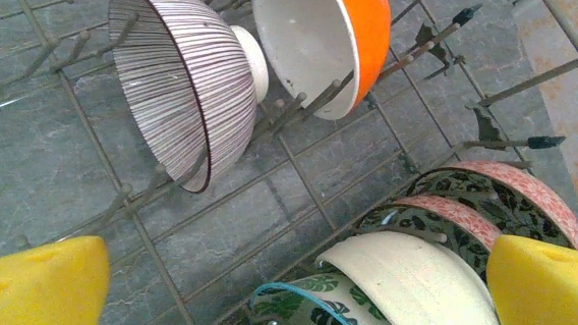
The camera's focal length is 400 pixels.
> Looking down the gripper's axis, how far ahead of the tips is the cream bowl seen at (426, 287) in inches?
Still 2.4 in.
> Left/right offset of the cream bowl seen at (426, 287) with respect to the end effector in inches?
2.4 in right or so.
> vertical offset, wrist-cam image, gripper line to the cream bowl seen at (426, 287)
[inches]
3.4 in down.
